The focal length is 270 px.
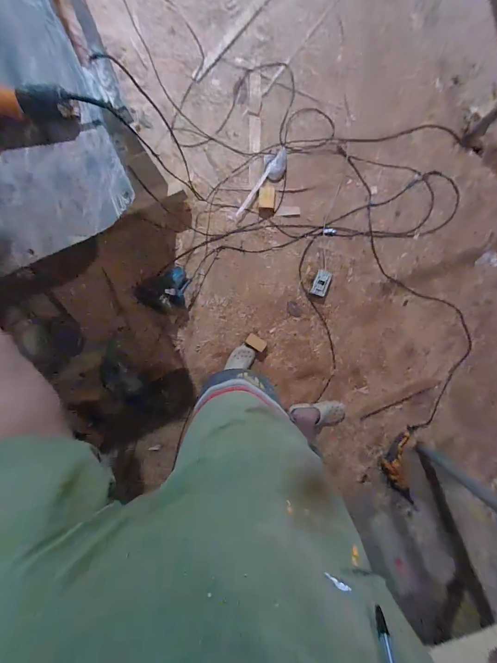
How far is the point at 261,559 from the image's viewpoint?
0.654 feet

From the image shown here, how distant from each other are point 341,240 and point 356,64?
79.1 cm

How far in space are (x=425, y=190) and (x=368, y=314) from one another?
2.000 feet

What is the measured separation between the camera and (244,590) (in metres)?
0.179

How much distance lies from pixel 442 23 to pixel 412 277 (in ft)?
3.562

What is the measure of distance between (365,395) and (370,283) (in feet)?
1.798

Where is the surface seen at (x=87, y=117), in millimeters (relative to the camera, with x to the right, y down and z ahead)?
(-360, -479, 611)

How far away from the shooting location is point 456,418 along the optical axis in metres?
1.331

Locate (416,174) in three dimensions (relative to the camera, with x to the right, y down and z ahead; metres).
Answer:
(0.766, -0.718, 1.245)

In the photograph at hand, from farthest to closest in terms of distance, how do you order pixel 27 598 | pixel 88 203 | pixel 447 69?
1. pixel 447 69
2. pixel 88 203
3. pixel 27 598

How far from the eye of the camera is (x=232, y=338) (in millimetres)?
1357

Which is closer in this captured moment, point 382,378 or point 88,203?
point 88,203

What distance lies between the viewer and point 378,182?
1280 millimetres

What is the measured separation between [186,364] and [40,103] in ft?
3.310

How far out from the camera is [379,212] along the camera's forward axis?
4.237 feet

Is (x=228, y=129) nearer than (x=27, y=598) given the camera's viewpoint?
No

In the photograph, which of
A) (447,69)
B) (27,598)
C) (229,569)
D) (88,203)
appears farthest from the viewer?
(447,69)

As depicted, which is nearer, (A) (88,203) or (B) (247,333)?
(A) (88,203)

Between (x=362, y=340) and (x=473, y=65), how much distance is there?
1276mm

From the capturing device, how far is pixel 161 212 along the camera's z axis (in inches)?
47.78

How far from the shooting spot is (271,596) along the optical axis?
18.2cm

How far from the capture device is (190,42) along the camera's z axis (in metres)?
1.253

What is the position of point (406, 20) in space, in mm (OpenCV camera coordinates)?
(704, -1381, 1211)
